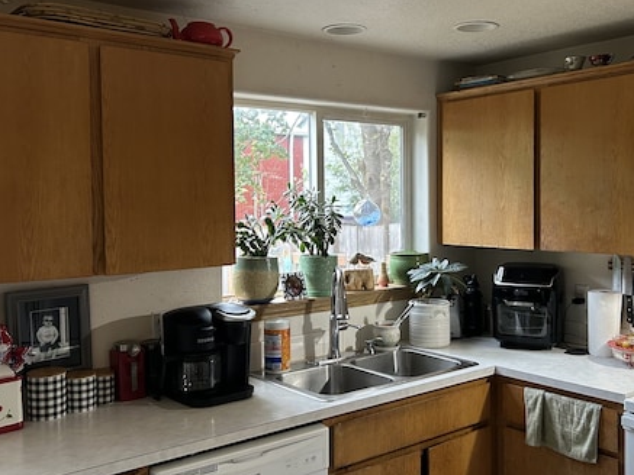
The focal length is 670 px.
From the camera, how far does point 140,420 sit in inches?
85.3

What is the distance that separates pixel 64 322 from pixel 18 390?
330mm

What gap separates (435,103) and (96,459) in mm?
2342

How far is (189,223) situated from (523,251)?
6.10 ft

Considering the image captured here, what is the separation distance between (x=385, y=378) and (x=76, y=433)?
1184mm

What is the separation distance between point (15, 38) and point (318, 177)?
4.76 feet

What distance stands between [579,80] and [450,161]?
0.78m

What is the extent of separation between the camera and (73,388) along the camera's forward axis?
2253 millimetres

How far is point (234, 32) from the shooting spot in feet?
8.99

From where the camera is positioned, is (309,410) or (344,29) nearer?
(309,410)

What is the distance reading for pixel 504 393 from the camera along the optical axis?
276 cm

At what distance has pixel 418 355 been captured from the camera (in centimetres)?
303

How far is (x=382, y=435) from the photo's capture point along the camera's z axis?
2433mm

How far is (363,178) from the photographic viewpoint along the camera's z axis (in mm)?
3326

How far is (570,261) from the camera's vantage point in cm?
315

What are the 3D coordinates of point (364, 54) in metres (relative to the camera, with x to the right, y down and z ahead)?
(0.23, -0.87, 3.15)

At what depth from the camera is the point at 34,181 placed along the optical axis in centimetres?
204

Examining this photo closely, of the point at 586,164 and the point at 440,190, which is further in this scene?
the point at 440,190

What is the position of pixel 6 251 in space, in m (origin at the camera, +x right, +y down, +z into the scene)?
(-0.89, 0.04, 2.02)

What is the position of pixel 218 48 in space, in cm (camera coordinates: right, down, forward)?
(-34, -66, 237)

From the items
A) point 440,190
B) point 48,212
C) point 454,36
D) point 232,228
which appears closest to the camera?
point 48,212

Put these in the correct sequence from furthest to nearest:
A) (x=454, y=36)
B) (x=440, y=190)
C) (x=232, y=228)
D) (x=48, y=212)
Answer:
(x=440, y=190) > (x=454, y=36) > (x=232, y=228) > (x=48, y=212)

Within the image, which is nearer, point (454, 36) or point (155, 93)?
point (155, 93)
